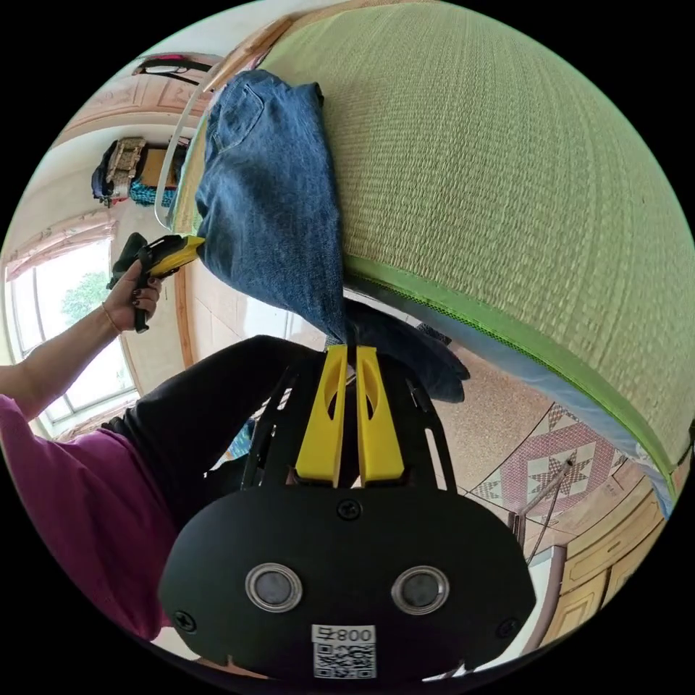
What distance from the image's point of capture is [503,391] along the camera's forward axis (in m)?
0.68

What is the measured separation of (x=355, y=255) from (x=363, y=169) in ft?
0.35

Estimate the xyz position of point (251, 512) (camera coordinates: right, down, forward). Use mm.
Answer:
(-27, 44, 41)

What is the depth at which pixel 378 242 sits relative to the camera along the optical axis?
19.3 cm

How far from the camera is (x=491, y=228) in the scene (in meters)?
0.13

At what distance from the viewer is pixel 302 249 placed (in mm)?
224

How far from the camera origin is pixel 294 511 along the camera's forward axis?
1.70 inches

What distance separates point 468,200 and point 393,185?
0.257 ft

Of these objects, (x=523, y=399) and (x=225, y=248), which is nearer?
(x=225, y=248)

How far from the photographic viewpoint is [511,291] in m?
0.14

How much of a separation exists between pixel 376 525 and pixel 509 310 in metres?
0.19

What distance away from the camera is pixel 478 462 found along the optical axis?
793mm

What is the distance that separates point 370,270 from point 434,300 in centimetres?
7.5

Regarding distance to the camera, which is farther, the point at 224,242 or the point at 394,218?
the point at 224,242

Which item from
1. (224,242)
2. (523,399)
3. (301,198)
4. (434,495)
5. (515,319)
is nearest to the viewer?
(434,495)

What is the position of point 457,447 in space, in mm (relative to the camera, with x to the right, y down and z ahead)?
(525, 466, 842)

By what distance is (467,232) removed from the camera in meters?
0.15

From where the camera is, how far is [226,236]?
0.995 ft

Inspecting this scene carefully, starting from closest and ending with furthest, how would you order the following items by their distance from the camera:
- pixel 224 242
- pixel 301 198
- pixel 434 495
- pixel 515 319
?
pixel 434 495 → pixel 515 319 → pixel 301 198 → pixel 224 242

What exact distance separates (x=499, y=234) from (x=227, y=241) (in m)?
0.41

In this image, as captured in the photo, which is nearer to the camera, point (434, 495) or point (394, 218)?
point (434, 495)

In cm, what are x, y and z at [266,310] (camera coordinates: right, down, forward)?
(-59.3, -29.4, 136.9)

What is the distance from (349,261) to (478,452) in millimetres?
1021
